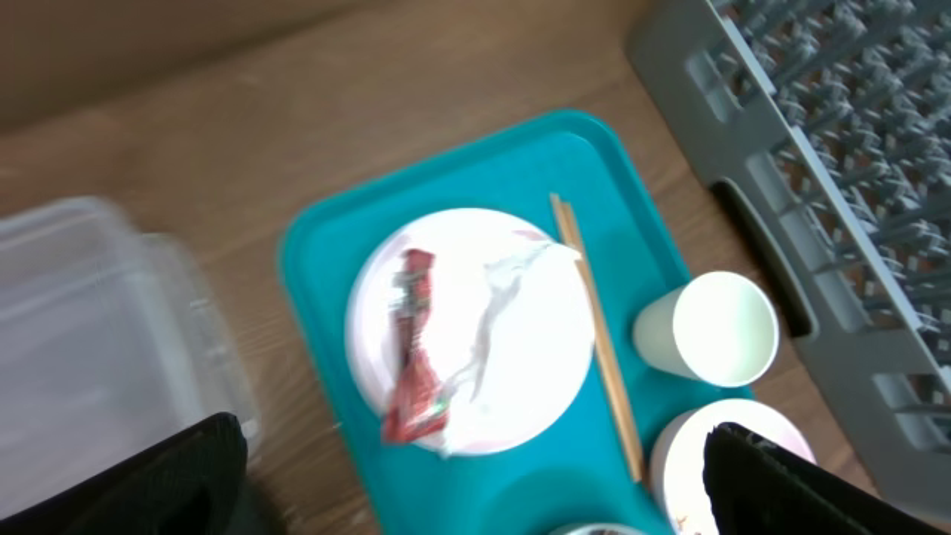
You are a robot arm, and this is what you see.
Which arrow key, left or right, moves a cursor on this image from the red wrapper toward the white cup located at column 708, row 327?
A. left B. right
B
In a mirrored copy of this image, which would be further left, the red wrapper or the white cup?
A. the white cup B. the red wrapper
A
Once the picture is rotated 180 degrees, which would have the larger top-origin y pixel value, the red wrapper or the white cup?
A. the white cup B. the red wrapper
A
